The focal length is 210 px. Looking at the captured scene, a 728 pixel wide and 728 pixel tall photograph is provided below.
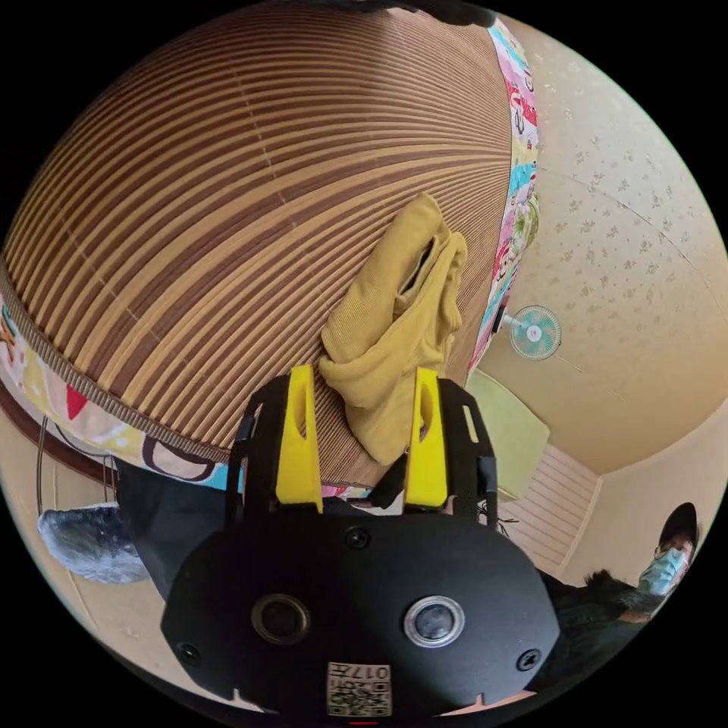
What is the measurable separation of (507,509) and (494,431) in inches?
48.60

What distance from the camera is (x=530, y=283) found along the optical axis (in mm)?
1280

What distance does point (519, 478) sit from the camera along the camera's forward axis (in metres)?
2.015

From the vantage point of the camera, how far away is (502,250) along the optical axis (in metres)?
0.716

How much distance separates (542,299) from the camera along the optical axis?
1.284 meters

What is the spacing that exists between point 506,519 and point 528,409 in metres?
1.537

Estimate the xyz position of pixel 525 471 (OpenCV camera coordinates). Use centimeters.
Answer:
(192.5, 121.1, 203.4)

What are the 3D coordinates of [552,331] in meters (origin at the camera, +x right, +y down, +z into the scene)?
(1.298, -0.292, 1.164)

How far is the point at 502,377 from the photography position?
231.1 centimetres

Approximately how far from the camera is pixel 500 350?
203.7 cm

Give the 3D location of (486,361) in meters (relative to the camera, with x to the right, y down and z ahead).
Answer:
(1.394, -0.130, 2.312)

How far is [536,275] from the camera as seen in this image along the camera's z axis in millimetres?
1192

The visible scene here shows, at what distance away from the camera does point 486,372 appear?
2450 mm

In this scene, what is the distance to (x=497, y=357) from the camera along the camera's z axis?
7.024 feet

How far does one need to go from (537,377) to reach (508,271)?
58.04 inches

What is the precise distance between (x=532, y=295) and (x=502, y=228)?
3.579 feet
